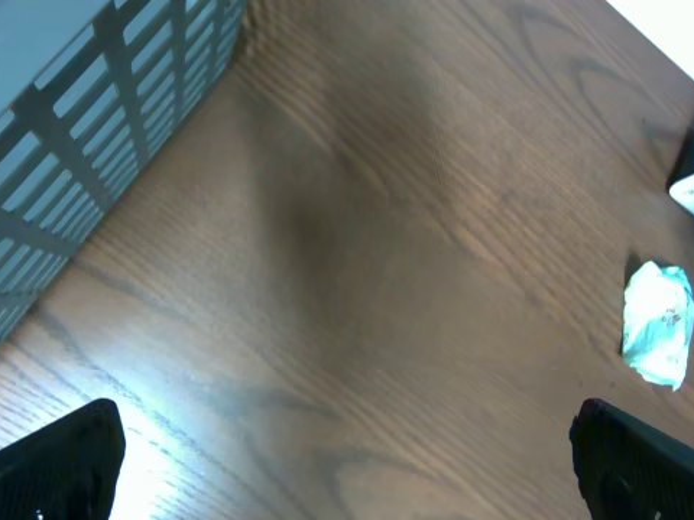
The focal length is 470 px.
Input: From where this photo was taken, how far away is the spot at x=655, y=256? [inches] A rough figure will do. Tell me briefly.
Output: 19 in, roughly.
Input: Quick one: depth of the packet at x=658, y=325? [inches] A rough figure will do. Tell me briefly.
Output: 18 in or so.
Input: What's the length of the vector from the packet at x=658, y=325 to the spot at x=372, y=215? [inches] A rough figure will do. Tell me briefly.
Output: Looks like 12 in.
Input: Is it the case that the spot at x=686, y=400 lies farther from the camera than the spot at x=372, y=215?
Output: Yes
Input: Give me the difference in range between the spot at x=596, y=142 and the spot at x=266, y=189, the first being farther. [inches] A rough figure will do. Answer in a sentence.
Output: The spot at x=596, y=142 is 4 in farther back.
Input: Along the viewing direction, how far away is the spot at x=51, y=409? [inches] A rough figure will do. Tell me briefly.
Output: Estimated at 13 in.
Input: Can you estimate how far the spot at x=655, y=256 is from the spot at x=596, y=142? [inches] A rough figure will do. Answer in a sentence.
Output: I get 5 in.
